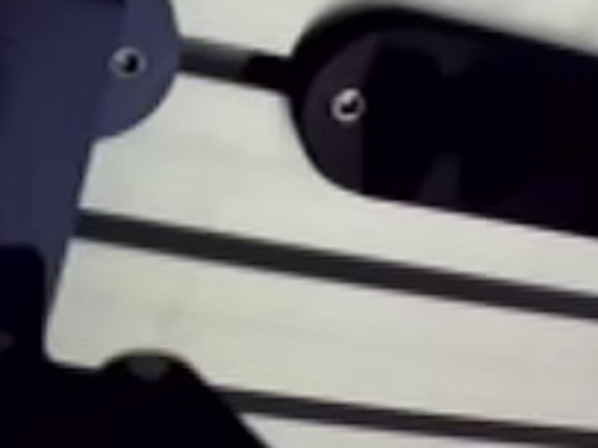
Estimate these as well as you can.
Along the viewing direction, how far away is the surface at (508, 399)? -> ~335 millimetres
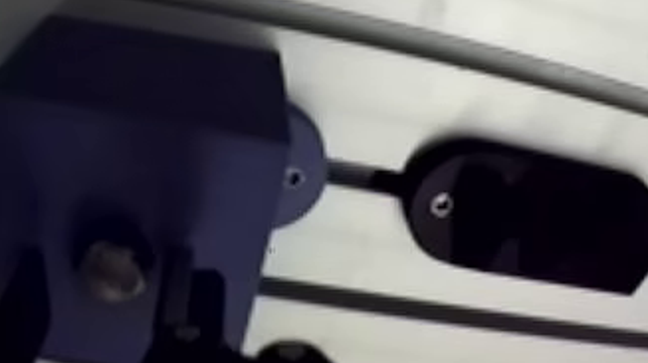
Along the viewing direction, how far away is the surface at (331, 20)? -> ~238 millimetres
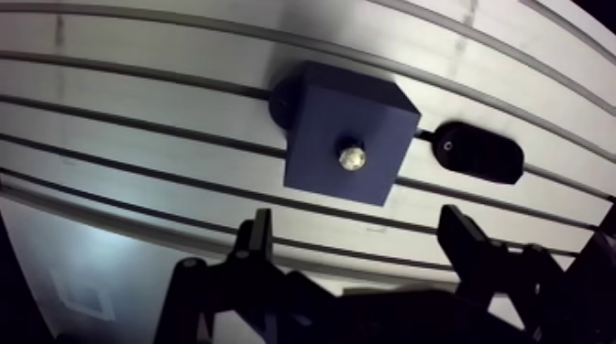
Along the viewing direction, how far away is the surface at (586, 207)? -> ~335 millimetres
